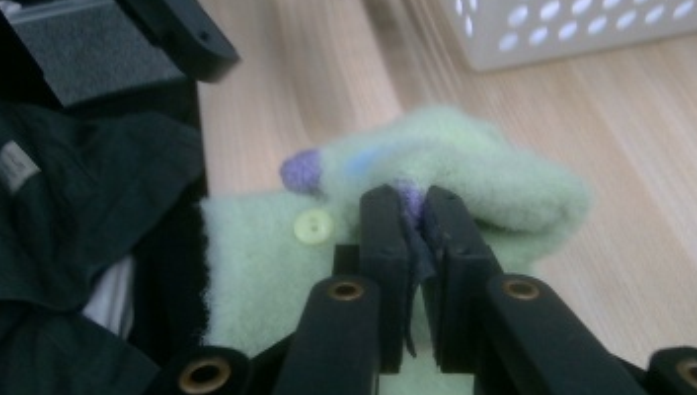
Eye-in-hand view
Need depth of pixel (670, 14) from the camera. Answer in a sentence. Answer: From where the picture was taken, pixel (670, 14) is about 0.200 m away.
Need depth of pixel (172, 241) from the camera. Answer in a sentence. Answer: From where the picture was taken, pixel (172, 241) is about 0.278 m away.
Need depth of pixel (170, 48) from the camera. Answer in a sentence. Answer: From where the picture was taken, pixel (170, 48) is about 0.134 m away.
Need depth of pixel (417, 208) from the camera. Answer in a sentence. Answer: From where the picture was taken, pixel (417, 208) is about 0.103 m away.
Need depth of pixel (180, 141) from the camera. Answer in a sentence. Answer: From where the picture was taken, pixel (180, 141) is about 0.316 m away.
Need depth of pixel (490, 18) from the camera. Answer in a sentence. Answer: From where the picture was taken, pixel (490, 18) is about 0.183 m away.
